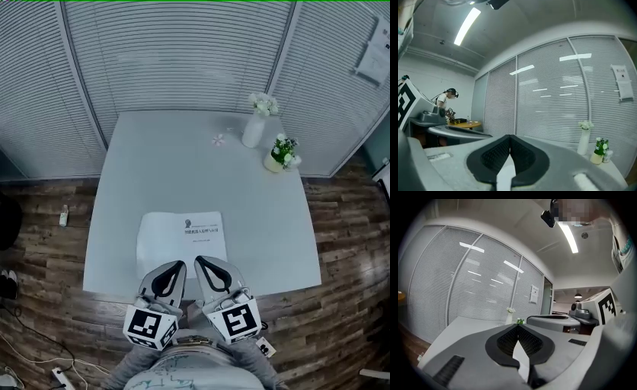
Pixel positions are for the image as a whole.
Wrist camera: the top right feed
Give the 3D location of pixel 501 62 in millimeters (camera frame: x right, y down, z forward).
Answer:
(-443, -936, 1748)

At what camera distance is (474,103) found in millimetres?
2294

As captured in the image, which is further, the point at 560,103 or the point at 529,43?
the point at 529,43

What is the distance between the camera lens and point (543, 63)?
1113 millimetres

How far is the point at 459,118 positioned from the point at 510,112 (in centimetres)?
227.1

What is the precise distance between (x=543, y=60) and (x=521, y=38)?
1.070m

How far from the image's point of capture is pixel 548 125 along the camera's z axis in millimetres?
874

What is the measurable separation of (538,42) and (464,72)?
119.94 inches

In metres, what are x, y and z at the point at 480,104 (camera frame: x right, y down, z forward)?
(-1.210, 0.277, 1.986)

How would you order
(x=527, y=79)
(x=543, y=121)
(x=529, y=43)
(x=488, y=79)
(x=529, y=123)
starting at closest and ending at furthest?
(x=543, y=121) < (x=529, y=123) < (x=527, y=79) < (x=529, y=43) < (x=488, y=79)

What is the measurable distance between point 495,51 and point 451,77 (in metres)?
2.060

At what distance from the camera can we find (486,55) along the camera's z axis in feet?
8.299

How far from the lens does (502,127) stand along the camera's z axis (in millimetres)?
1297

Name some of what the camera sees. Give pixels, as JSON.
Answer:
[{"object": "person", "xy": [442, 101]}]

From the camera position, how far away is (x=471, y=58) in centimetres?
256.9

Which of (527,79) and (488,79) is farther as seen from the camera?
(488,79)

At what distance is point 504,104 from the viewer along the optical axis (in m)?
1.407

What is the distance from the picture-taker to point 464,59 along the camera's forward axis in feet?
7.556
